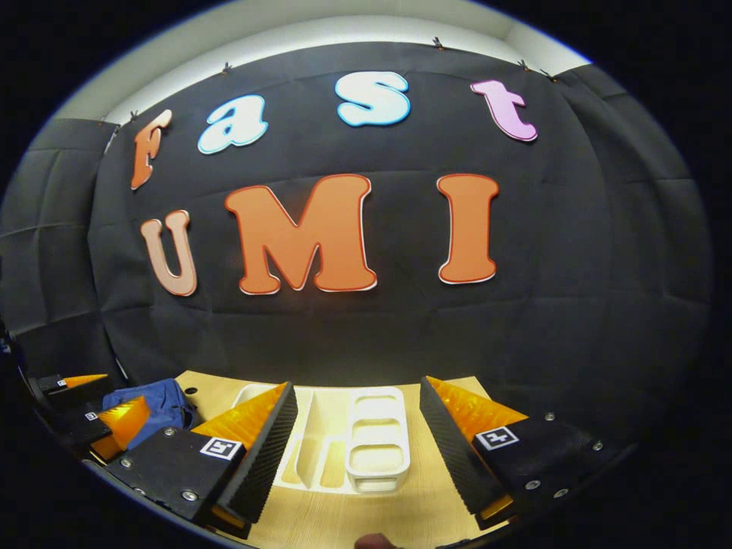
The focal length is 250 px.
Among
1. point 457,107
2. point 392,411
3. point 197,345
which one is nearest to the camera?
point 392,411

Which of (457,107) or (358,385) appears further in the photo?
(358,385)

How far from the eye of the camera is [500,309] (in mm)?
594

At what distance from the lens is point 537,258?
551mm

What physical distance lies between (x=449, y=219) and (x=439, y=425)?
0.514 meters

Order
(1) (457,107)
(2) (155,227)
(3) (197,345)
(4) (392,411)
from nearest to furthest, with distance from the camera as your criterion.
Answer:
(4) (392,411), (1) (457,107), (2) (155,227), (3) (197,345)

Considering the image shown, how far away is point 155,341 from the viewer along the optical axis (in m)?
0.694

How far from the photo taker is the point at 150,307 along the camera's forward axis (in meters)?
0.661

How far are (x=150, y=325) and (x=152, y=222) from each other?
485 mm

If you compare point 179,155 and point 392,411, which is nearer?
point 392,411

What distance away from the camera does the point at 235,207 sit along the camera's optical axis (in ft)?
1.715

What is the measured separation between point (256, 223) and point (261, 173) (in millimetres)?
143

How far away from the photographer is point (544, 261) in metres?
0.552

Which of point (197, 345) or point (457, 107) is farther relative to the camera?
point (197, 345)

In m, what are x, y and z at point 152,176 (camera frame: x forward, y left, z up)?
(0.515, 0.695, 0.383)

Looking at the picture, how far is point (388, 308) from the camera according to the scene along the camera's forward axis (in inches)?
23.57

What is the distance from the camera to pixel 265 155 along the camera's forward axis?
50.0 cm

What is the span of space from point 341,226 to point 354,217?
36mm

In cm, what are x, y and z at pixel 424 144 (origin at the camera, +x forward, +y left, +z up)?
(48.8, -14.1, 34.2)

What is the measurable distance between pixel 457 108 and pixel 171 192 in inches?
33.22

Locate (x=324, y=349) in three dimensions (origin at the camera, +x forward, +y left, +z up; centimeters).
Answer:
(63.9, 11.2, -23.4)

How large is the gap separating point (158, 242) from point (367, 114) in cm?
74.9

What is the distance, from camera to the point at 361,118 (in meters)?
0.475
